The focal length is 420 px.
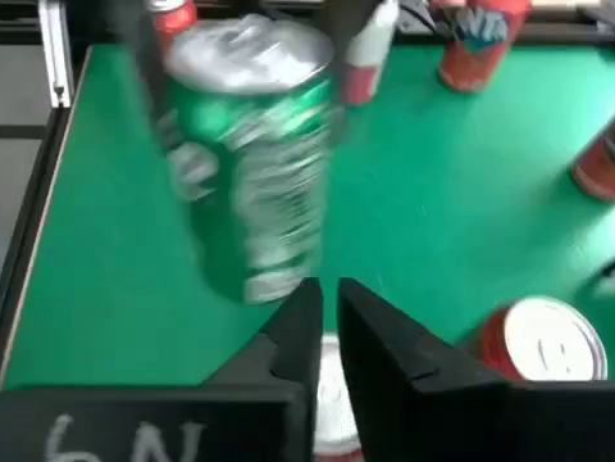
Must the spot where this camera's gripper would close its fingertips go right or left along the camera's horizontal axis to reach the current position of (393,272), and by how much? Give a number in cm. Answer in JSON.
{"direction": "right", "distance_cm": 6.9}

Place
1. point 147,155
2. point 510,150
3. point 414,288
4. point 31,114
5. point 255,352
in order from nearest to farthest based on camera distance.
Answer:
point 255,352, point 414,288, point 147,155, point 510,150, point 31,114

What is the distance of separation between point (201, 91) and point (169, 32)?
26.0 centimetres

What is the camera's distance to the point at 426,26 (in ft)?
1.792

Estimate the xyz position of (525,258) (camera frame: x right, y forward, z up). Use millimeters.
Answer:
(205, 396, -26)

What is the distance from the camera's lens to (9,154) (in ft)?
4.349

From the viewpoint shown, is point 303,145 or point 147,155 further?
point 147,155

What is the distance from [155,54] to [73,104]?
1.166 feet

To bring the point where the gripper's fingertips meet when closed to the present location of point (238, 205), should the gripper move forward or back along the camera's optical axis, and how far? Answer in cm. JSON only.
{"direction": "forward", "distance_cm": 6.0}

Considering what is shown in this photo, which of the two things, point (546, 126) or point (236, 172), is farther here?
point (546, 126)

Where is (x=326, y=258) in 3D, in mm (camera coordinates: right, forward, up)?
(16, 375, -24)

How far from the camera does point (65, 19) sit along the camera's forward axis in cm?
46.8

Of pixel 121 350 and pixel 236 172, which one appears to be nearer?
pixel 236 172

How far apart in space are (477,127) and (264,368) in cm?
48.7

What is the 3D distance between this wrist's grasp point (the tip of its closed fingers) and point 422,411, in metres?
0.055

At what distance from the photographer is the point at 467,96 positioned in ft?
1.673

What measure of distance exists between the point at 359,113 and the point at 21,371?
0.401 metres

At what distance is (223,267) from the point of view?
0.672 feet

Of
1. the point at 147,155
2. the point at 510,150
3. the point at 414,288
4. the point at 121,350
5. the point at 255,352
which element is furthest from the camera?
the point at 510,150

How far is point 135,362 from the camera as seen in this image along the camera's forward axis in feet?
1.027

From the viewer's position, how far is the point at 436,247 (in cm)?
39.3

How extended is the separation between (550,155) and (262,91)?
0.438 m

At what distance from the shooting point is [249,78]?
0.141 metres

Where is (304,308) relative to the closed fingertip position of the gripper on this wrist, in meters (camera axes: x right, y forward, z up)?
(-0.008, -0.026, 0.003)

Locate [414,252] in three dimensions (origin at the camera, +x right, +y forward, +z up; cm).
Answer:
(9.8, 38.7, -1.9)

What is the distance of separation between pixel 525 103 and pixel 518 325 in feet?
1.260

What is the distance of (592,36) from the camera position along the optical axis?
0.583 metres
